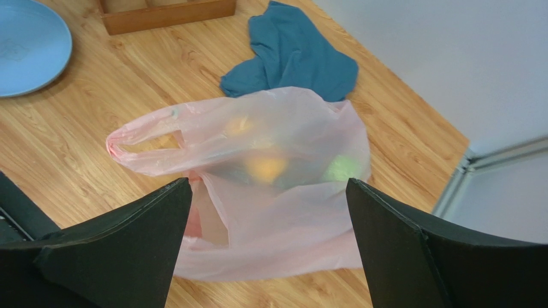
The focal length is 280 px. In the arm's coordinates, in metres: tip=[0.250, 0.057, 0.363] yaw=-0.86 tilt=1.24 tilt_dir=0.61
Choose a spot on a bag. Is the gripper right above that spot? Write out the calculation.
Bag: at (271, 154)
Spot straight below the gripper: (217, 230)
Error right in the picture ≈ 0.067 m
Error up in the picture ≈ 0.107 m
Picture right, in the arm's axes = (cos(yaw), sin(yaw)) = (cos(-0.86), sin(-0.86)) = (0.652, -0.758)
Picture up, in the arm's axes = (-sin(yaw), cos(yaw)) = (0.758, 0.652)
Move = error right * picture right + error up * picture up = 0.067 * (0.652, -0.758) + 0.107 * (0.758, 0.652) = (0.125, 0.019) m
Target = tip + move = (0.250, 0.057) + (0.125, 0.019) = (0.375, 0.076) m
Length of the move = sqrt(0.125^2 + 0.019^2) = 0.126 m
Lined up (within 0.02 m)? 0.126 >= 0.02, so no
